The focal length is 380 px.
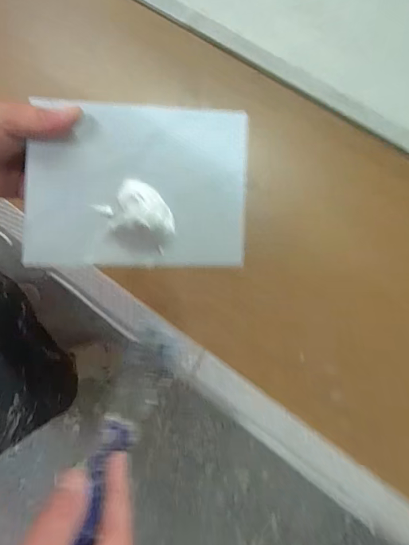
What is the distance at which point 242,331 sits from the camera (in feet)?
1.68

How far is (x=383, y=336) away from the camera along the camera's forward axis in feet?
1.82

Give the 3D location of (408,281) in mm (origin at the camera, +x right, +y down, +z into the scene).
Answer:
(245, -6, 572)

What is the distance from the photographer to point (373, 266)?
1.857 ft

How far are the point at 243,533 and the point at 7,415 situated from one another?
97.9cm

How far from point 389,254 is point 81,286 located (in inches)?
15.71

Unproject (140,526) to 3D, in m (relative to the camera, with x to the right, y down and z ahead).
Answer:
(-0.220, 0.711, 1.344)

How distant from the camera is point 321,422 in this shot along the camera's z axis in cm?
51.2

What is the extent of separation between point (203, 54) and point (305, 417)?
19.66 inches

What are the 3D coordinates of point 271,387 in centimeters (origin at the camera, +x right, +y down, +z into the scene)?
(6.4, 11.5, 50.6)

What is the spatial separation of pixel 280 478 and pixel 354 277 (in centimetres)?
98.9

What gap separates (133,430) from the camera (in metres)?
0.33

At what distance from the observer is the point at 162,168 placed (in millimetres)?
311

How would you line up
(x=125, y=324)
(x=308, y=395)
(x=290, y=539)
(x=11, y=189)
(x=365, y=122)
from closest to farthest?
(x=11, y=189) < (x=125, y=324) < (x=308, y=395) < (x=365, y=122) < (x=290, y=539)

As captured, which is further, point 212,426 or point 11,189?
point 212,426

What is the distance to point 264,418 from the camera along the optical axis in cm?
49.8

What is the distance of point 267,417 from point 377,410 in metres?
0.13

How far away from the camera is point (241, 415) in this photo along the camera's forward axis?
19.36 inches

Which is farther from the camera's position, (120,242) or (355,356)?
(355,356)

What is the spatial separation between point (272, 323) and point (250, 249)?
0.09 m

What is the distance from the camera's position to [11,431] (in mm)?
641

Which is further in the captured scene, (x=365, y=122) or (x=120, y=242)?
(x=365, y=122)

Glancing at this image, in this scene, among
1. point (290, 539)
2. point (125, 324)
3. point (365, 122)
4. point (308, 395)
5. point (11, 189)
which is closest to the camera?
point (11, 189)
